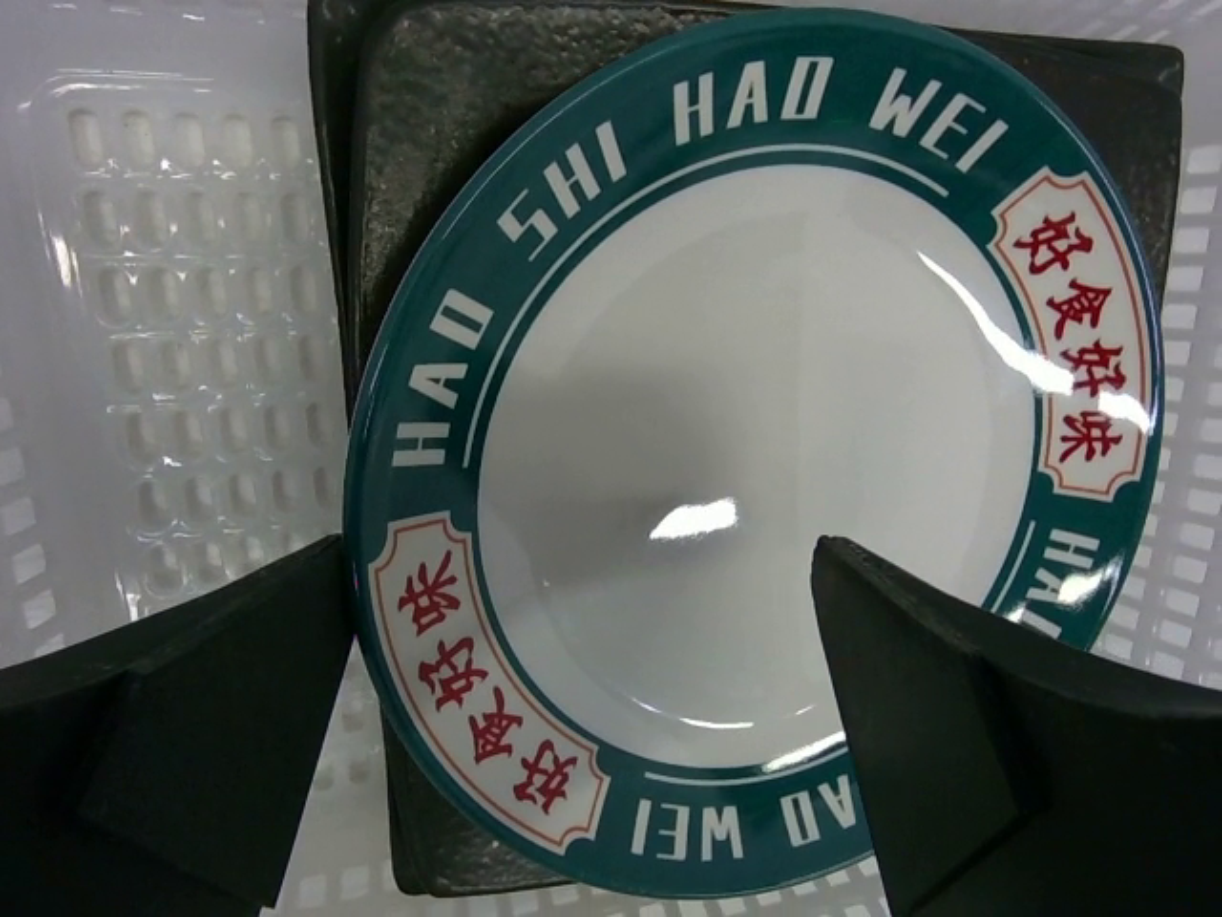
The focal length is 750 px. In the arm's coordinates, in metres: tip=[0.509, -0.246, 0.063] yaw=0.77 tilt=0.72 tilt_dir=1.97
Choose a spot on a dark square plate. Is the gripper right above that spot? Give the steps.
Dark square plate: pixel (442, 155)
Where the gripper would land: (572, 534)
Error right in the image ≈ -0.024 m
Error up in the image ≈ 0.074 m
Image right, in the arm's axes = (cos(yaw), sin(yaw)) = (cos(0.77), sin(0.77)) = (0.718, 0.696)
Image up, in the arm's axes = (-sin(yaw), cos(yaw)) = (-0.696, 0.718)
Move = error right * image right + error up * image up = -0.024 * (0.718, 0.696) + 0.074 * (-0.696, 0.718) = (-0.069, 0.036) m
Target = tip + move = (0.509, -0.246) + (-0.069, 0.036) = (0.440, -0.210) m
Distance to move = sqrt((-0.069)^2 + 0.036^2) = 0.078 m
Lined up (within 0.02 m)? 0.078 >= 0.02, so no
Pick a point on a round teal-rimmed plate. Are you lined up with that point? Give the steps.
Round teal-rimmed plate: pixel (764, 440)
Where the gripper would land: (572, 534)
Error right in the image ≈ 0.046 m
Error up in the image ≈ 0.018 m
Image right, in the arm's axes = (cos(yaw), sin(yaw)) = (cos(0.77), sin(0.77)) = (0.718, 0.696)
Image up, in the arm's axes = (-sin(yaw), cos(yaw)) = (-0.696, 0.718)
Move = error right * image right + error up * image up = 0.046 * (0.718, 0.696) + 0.018 * (-0.696, 0.718) = (0.020, 0.045) m
Target = tip + move = (0.509, -0.246) + (0.020, 0.045) = (0.529, -0.201) m
Distance to move = sqrt(0.020^2 + 0.045^2) = 0.049 m
Lined up (within 0.02 m)? 0.049 >= 0.02, so no
